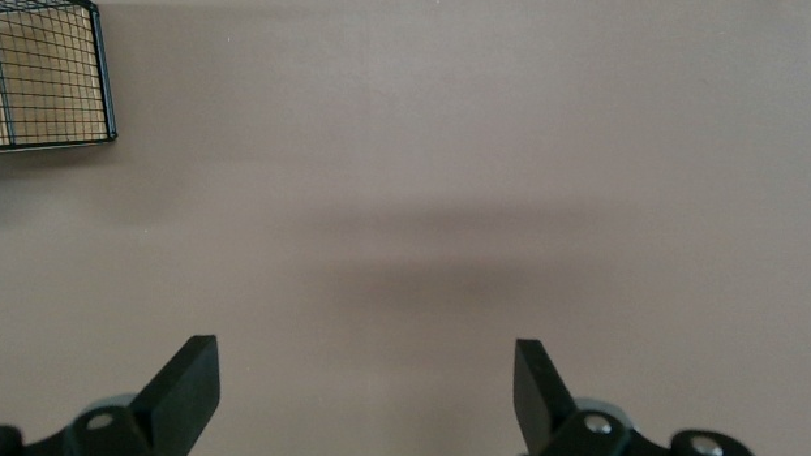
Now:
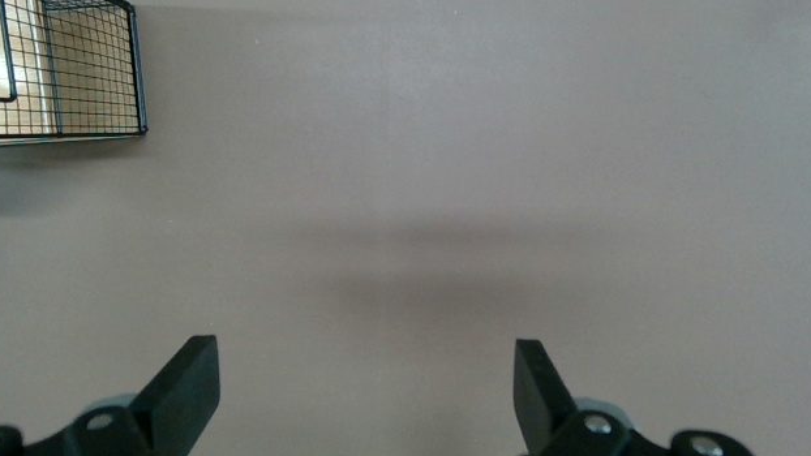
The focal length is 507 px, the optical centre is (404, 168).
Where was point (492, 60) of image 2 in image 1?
[478, 52]
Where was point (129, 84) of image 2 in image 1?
[94, 88]
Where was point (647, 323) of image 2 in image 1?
[649, 325]
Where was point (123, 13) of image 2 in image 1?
[84, 13]
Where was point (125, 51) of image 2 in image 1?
[89, 53]
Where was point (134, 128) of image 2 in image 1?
[102, 134]
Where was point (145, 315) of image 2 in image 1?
[122, 330]
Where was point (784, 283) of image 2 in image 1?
[792, 279]
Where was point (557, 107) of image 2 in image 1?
[549, 100]
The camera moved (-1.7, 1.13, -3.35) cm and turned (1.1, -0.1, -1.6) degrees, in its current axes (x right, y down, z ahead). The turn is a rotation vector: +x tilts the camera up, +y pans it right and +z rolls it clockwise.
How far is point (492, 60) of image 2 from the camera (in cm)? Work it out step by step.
In image 1: (478, 52)
Lens distortion: small
Without the rotation = (478, 52) rotated by (-1.1, 0.1, 1.6) degrees = (482, 64)
Parallax in x = 482 - 492 = -10 px
Pixels from centre = 482 - 404 = 78 px
Depth = (focal length · move right - pixels from centre · move ahead) / parallax = (507 · (-1.7) - 78 · (-3.35)) / (-10) = (-861.9 - (-261.3)) / (-10) = -600.6 / (-10) = 60.1 cm
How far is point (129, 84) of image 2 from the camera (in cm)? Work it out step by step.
In image 1: (94, 88)
Lens distortion: small
Without the rotation = (94, 88) rotated by (-1.1, 0.1, 1.6) degrees = (98, 89)
Parallax in x = 98 - 129 = -31 px
Pixels from centre = 98 - 404 = -306 px
Depth = (focal length · move right - pixels from centre · move ahead) / parallax = (507 · (-1.7) - (-306) · (-3.35)) / (-31) = (-861.9 - 1025.1) / (-31) = -1887 / (-31) = 60.9 cm
